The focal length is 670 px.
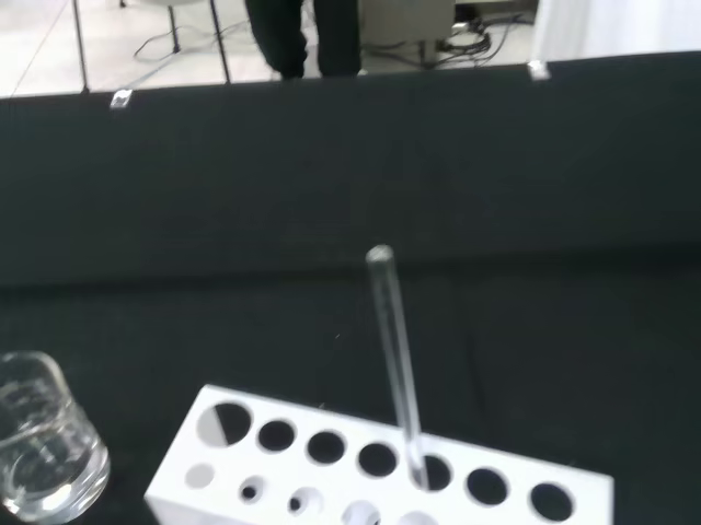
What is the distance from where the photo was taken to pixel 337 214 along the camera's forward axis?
2.056 feet

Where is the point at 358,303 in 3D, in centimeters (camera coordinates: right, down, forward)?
(0.4, 3.3, 54.5)

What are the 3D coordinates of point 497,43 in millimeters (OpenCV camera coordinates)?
(510, -785, 2390)

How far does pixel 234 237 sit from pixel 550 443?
0.322 metres

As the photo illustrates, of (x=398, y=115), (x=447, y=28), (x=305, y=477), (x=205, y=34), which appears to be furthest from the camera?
(x=205, y=34)

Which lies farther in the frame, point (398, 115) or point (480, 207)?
point (398, 115)

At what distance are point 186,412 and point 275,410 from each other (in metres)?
0.129

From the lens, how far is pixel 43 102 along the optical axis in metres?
0.796

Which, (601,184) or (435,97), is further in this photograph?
(435,97)

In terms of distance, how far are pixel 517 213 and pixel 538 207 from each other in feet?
0.072

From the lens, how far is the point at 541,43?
1.725m

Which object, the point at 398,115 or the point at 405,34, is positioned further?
the point at 405,34

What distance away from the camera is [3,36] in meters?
2.586

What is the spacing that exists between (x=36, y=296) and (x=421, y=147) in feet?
1.282

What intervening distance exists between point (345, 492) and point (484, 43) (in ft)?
7.502

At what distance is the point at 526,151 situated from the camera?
0.683 m

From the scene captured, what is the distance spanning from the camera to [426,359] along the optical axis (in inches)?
19.78

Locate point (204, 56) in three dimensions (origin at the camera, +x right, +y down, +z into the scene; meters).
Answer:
(-0.529, -0.736, 2.382)

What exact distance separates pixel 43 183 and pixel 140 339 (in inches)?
10.03

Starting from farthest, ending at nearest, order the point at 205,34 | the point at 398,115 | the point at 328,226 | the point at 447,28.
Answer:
the point at 205,34 > the point at 447,28 > the point at 398,115 > the point at 328,226

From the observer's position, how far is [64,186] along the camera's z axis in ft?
2.220

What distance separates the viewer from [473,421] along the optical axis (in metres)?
0.463

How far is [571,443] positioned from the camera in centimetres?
44.8
